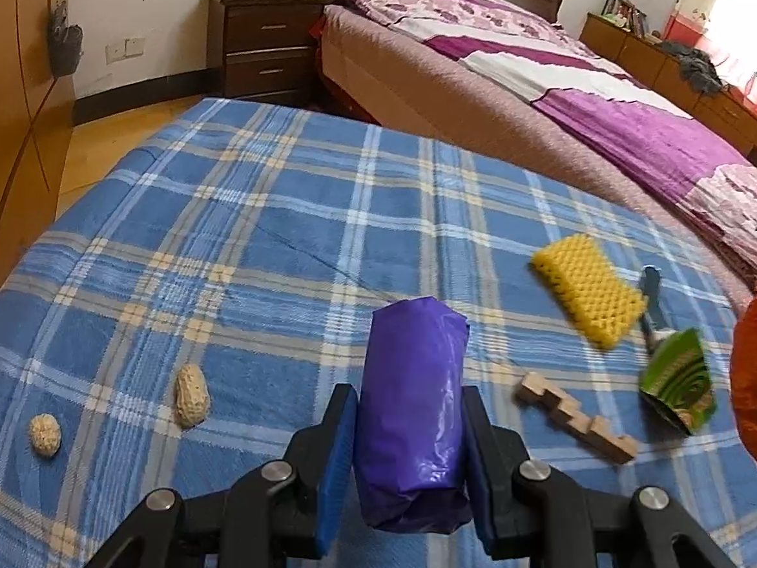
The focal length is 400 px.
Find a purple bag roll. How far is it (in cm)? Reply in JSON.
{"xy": [407, 457], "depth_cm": 9.3}
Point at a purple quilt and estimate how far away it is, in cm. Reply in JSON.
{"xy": [691, 168], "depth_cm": 67.5}
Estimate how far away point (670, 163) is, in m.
0.698
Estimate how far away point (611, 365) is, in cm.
22.2
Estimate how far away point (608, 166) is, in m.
0.738
